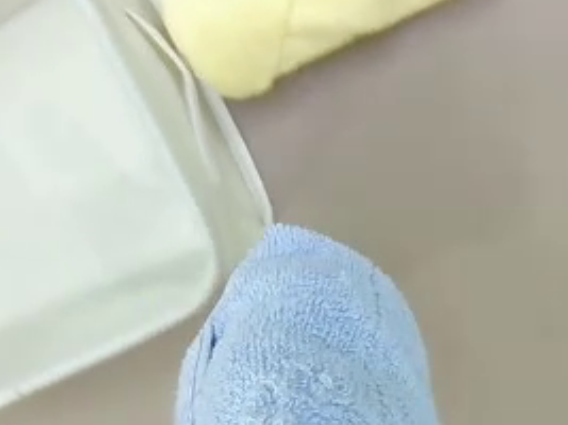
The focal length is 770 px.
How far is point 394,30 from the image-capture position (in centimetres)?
46.1

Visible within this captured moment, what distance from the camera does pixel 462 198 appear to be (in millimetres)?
475

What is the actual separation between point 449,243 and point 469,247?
0.041 ft

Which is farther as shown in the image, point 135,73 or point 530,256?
point 530,256

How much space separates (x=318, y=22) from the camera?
40.0 cm

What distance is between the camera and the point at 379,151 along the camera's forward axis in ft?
1.560

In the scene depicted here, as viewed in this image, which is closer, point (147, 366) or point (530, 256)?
point (530, 256)

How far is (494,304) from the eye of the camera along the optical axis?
48.4 cm

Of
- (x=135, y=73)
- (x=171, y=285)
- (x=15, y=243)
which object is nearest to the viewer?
(x=135, y=73)

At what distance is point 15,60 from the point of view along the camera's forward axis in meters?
0.488

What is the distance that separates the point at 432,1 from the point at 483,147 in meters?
0.099

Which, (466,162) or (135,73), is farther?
(466,162)

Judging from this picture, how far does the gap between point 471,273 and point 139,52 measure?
24.9 centimetres

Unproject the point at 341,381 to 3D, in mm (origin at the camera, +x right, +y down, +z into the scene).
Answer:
(12, 35, 159)

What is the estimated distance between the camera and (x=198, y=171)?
0.383 m

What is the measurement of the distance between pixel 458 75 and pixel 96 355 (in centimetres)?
26.9

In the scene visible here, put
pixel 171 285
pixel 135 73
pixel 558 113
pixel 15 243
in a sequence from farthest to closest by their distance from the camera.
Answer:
pixel 15 243 > pixel 558 113 > pixel 171 285 > pixel 135 73

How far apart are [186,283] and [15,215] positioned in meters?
0.181

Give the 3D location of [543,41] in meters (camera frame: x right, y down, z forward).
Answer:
(0.159, -0.108, 0.450)

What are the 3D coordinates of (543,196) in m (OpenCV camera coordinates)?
(0.163, -0.013, 0.468)

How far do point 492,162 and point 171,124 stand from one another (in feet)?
0.681

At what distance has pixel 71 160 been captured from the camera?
1.625 ft

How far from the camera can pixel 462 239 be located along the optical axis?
0.478 metres
